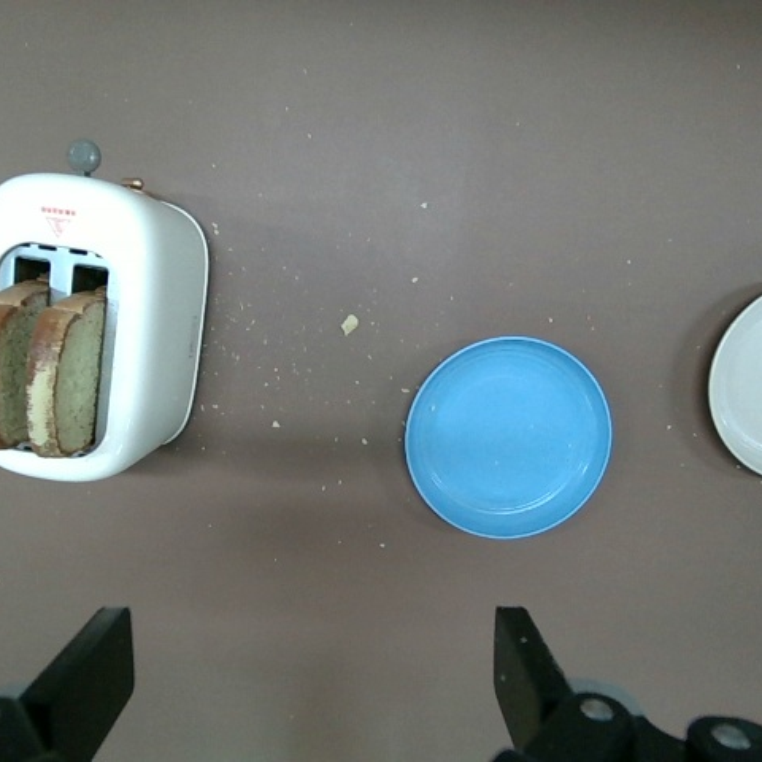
> camera view, up or down, to get the fingers pointed at the toaster at pixel (80, 230)
up
> How much further along its pointing direction must the tool tip go to reach the level of the toaster at pixel (80, 230) in m? Just the number.
0.276
> Based on this wrist cam shot, is the toaster at pixel (80, 230) left of where the TCP is now?
yes
